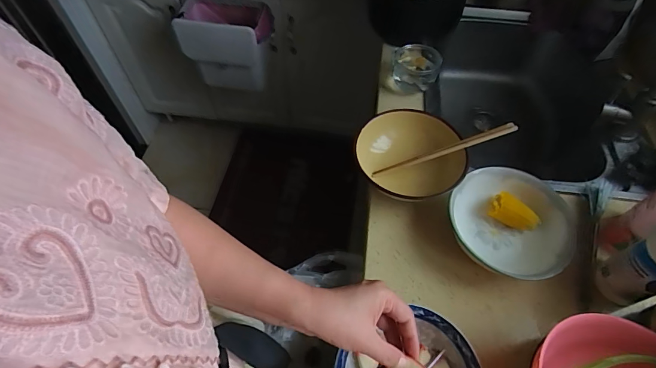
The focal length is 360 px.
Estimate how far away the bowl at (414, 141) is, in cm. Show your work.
Opposite edges: (355, 154), (467, 154)
Physical span ≈ 18.8 cm
Apparent span = 467 − 355 = 112 px
Depth = focal length × physical span / apparent span = 360 × 18.8 / 112 = 60.4 cm
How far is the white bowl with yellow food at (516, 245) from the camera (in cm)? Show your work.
Opposite edges: (451, 223), (575, 223)
Physical span ≈ 19.0 cm
Apparent span = 575 − 451 = 124 px
Depth = focal length × physical span / apparent span = 360 × 19.0 / 124 = 55.2 cm
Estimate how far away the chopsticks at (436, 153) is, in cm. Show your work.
Opposite edges: (371, 176), (516, 125)
Physical span ≈ 25.5 cm
Apparent span = √((516 − 371)² + (176 − 125)²) = 154 px
Depth = focal length × physical span / apparent span = 360 × 25.5 / 154 = 59.6 cm
